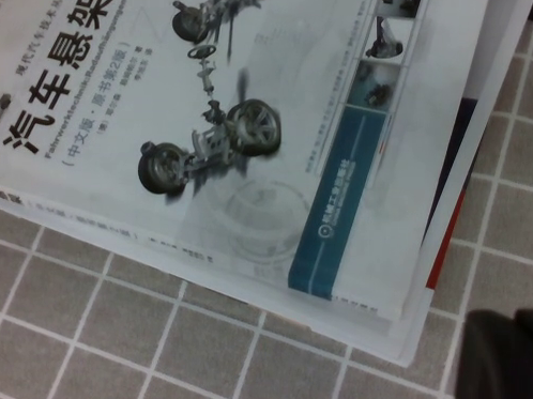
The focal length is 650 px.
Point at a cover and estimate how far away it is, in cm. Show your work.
Pixel: (195, 83)
Endpoints: (1, 9), (449, 132)
Apparent size = sqrt((449 - 1)^2 + (132 - 9)^2) = 465 px
Real size ≈ 26.0 cm
Distance = focal length * real size / apparent size = 650 * 26.0 / 465 = 36.3 cm
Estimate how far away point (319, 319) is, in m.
0.300
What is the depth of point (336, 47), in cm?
33.3
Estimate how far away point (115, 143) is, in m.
0.337
